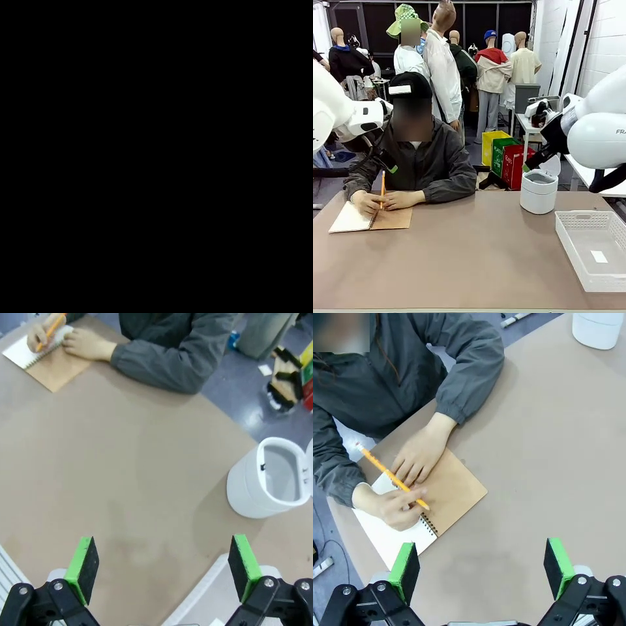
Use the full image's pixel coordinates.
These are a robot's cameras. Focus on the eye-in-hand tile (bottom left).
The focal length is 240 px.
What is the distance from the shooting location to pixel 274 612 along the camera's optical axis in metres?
0.082

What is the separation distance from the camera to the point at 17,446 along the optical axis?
18.89 inches

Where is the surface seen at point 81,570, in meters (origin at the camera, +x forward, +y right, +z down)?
(0.104, -0.037, 0.048)

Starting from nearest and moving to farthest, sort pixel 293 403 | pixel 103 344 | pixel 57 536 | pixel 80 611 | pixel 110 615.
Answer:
pixel 80 611, pixel 110 615, pixel 57 536, pixel 103 344, pixel 293 403

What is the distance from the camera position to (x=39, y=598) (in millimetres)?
85

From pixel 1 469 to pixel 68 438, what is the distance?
0.568 ft

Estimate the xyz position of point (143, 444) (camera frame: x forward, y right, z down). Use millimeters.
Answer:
(522, -28, -56)

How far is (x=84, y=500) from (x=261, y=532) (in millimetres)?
394

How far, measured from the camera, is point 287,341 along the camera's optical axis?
2.295 m

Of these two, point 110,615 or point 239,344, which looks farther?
point 239,344

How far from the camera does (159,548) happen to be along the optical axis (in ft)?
1.477

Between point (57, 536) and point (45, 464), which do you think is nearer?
point (57, 536)

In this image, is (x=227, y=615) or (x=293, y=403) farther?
(x=293, y=403)

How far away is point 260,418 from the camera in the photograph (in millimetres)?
1754

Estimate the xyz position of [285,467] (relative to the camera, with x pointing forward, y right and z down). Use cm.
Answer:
(46.5, 28.1, -0.6)

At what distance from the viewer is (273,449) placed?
0.442 m

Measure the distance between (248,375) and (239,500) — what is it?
6.028 ft

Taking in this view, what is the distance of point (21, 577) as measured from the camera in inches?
19.79

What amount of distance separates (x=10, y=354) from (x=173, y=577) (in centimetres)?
74.7

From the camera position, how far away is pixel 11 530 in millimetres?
419

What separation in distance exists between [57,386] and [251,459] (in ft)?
1.606

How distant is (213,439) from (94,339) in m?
0.412

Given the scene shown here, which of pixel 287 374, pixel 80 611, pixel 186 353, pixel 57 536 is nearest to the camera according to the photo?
pixel 80 611
